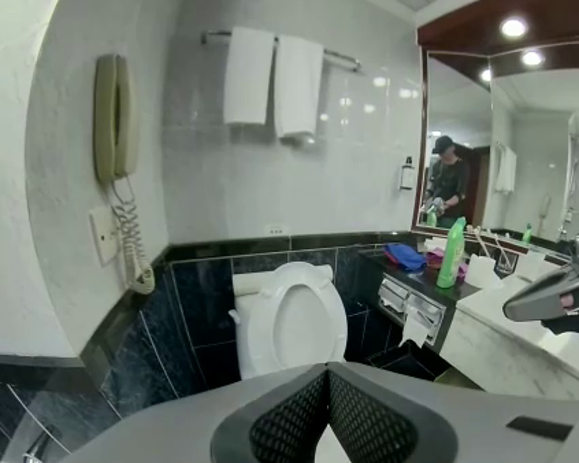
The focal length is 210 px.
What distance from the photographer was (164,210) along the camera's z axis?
2.323 ft

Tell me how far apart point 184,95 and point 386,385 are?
895mm

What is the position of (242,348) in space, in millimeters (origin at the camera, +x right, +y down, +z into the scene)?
(-177, 408, 664)

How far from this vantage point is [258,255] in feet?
2.734

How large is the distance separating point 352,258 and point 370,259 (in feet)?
0.327

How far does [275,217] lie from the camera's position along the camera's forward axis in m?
0.828

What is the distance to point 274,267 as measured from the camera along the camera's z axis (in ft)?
2.839

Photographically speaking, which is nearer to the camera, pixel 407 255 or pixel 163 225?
pixel 163 225

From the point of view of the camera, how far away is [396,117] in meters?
0.891

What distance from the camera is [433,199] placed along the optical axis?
1002 millimetres

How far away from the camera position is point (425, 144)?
95.5 centimetres

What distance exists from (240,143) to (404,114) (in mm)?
814

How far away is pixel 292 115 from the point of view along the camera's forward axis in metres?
0.668

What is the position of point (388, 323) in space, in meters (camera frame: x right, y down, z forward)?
(0.640, 0.605, 1.165)

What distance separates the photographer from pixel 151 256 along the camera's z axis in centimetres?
55.5

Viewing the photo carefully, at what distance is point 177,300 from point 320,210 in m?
0.693

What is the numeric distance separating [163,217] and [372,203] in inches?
34.68

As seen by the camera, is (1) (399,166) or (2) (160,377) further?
(1) (399,166)

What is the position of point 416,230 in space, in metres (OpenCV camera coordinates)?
(0.709, -0.020, 1.026)

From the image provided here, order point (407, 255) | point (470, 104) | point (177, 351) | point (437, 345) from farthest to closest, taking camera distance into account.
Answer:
point (470, 104) > point (407, 255) > point (177, 351) > point (437, 345)

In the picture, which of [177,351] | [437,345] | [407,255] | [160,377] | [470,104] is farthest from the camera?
[470,104]

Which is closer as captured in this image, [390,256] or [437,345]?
[437,345]

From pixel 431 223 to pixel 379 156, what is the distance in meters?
0.498
